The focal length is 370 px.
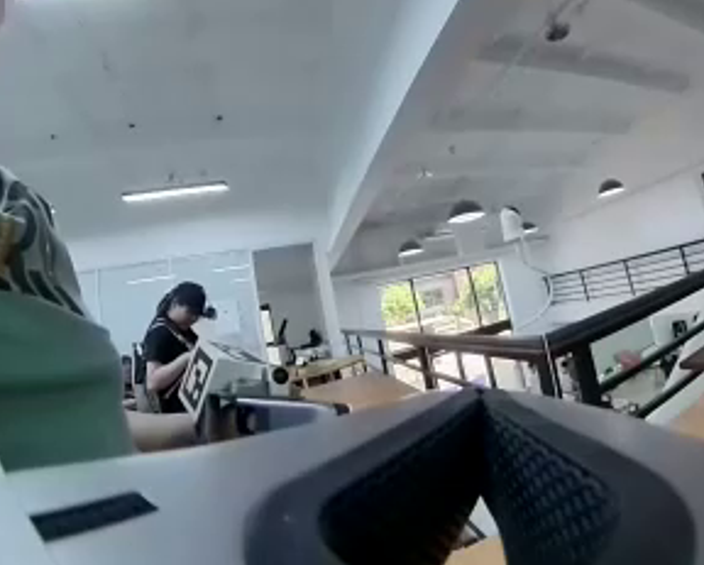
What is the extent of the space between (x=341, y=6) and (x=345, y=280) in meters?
4.845

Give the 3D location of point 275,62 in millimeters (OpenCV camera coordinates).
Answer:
(-891, -2123, 3430)

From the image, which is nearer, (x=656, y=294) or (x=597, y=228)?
(x=656, y=294)

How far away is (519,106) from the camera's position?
14.480 ft

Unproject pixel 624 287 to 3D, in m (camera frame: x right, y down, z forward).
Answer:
(5.213, 0.287, 5.910)

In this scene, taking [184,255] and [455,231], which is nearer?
[184,255]

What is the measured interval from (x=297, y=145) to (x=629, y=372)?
4.941m

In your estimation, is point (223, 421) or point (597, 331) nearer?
point (223, 421)

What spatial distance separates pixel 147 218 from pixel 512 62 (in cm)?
508.8

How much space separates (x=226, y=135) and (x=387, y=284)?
381.4cm

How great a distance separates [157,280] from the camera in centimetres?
515.8

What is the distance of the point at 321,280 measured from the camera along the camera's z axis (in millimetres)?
5503

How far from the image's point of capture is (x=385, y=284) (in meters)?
7.045

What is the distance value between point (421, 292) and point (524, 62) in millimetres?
4610

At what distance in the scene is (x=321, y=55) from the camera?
11.011 ft

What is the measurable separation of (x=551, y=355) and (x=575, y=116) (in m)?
5.424

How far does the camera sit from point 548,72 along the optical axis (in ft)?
11.874

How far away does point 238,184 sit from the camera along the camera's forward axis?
5.355 m

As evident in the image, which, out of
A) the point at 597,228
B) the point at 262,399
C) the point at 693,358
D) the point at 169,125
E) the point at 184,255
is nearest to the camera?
the point at 262,399

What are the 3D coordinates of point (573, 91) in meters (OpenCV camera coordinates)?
(2.972, -2.675, 4.043)

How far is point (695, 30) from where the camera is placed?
92.45 inches

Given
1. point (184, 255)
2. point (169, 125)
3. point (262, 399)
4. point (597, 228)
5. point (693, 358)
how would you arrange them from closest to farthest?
point (262, 399) → point (693, 358) → point (169, 125) → point (184, 255) → point (597, 228)

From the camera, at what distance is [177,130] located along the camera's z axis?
14.721 feet
